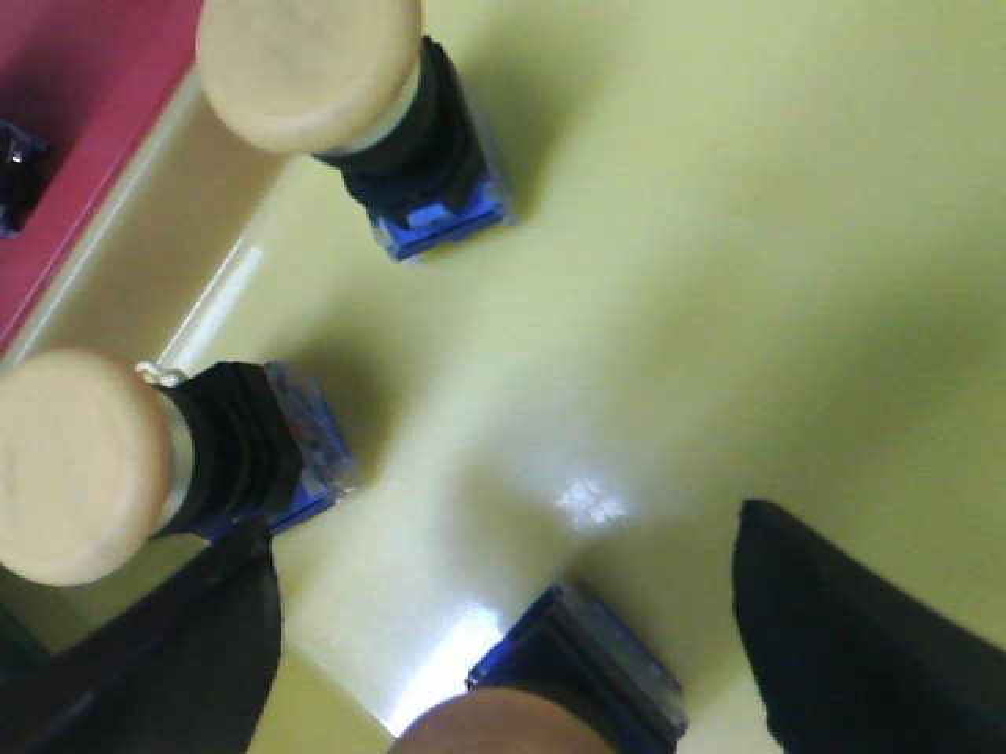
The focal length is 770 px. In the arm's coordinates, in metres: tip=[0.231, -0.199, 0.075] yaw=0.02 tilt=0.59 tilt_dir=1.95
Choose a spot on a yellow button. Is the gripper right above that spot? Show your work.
Yellow button: pixel (503, 728)
Spot straight below the gripper: (583, 547)
Offset right in the image ≈ 0.003 m
Offset up in the image ≈ -0.016 m
Image right, in the arm's axes = (cos(yaw), sin(yaw)) = (cos(0.02), sin(0.02)) = (1.000, 0.020)
Image up, in the arm's axes = (-sin(yaw), cos(yaw)) = (-0.020, 1.000)
Move = offset right × image right + offset up × image up = 0.003 × (1.000, 0.020) + (-0.016) × (-0.020, 1.000) = (0.003, -0.016) m
New position = tip + move = (0.231, -0.199) + (0.003, -0.016) = (0.234, -0.215) m
Distance to move = √(0.003² + (-0.016)²) = 0.016 m
Lined up (within 0.02 m)? 0.016 < 0.02, so yes
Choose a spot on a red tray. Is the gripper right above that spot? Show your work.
Red tray: pixel (79, 80)
Spot straight below the gripper: (583, 547)
Offset right in the image ≈ -0.140 m
Offset up in the image ≈ 0.135 m
Image right, in the arm's axes = (cos(yaw), sin(yaw)) = (cos(0.02), sin(0.02)) = (1.000, 0.020)
Image up, in the arm's axes = (-sin(yaw), cos(yaw)) = (-0.020, 1.000)
Move = offset right × image right + offset up × image up = -0.140 × (1.000, 0.020) + 0.135 × (-0.020, 1.000) = (-0.143, 0.132) m
New position = tip + move = (0.231, -0.199) + (-0.143, 0.132) = (0.088, -0.067) m
Distance to move = √((-0.143)² + 0.132²) = 0.195 m
Lined up (within 0.02 m)? 0.195 ≥ 0.02, so no
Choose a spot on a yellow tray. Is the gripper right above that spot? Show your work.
Yellow tray: pixel (723, 236)
Spot straight below the gripper: (583, 547)
Offset right in the image ≈ 0.036 m
Offset up in the image ≈ 0.071 m
Image right, in the arm's axes = (cos(yaw), sin(yaw)) = (cos(0.02), sin(0.02)) = (1.000, 0.020)
Image up, in the arm's axes = (-sin(yaw), cos(yaw)) = (-0.020, 1.000)
Move = offset right × image right + offset up × image up = 0.036 × (1.000, 0.020) + 0.071 × (-0.020, 1.000) = (0.035, 0.072) m
New position = tip + move = (0.231, -0.199) + (0.035, 0.072) = (0.266, -0.127) m
Distance to move = √(0.035² + 0.072²) = 0.080 m
Lined up (within 0.02 m)? 0.080 ≥ 0.02, so no
